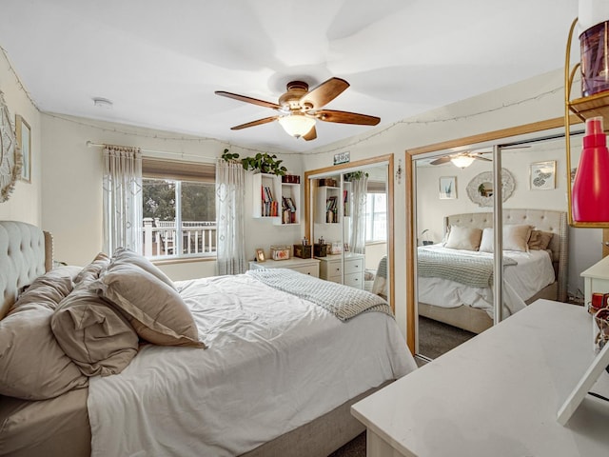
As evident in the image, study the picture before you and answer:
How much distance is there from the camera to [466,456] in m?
0.59

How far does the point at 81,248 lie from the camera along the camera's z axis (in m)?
3.02

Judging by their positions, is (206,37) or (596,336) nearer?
(596,336)

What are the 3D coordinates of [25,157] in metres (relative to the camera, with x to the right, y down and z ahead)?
(-2.09, -0.53, 2.17)

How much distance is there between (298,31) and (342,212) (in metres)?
2.59

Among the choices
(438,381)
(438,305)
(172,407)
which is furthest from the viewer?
(438,305)

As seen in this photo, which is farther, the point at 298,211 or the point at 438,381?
the point at 298,211

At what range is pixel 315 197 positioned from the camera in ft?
14.6

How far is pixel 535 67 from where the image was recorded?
6.55 feet

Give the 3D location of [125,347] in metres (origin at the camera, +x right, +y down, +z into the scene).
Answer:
(-0.77, 0.51, 1.25)

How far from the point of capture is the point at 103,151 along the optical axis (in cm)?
307

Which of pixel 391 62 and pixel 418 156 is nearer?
pixel 391 62

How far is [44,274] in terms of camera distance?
5.82 feet

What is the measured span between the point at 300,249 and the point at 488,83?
9.82 feet

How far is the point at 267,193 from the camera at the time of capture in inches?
163

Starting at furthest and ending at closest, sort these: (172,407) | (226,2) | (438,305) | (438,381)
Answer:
(438,305) > (226,2) > (172,407) > (438,381)

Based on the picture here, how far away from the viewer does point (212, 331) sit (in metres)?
1.56

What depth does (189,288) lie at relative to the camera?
7.88ft

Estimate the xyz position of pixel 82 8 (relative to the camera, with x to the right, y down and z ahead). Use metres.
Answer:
(-1.08, -1.07, 1.42)

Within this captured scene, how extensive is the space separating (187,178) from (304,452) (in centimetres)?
310

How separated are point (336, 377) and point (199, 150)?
3.10 metres

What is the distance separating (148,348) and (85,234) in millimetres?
2334

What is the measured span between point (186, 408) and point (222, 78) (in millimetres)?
2066
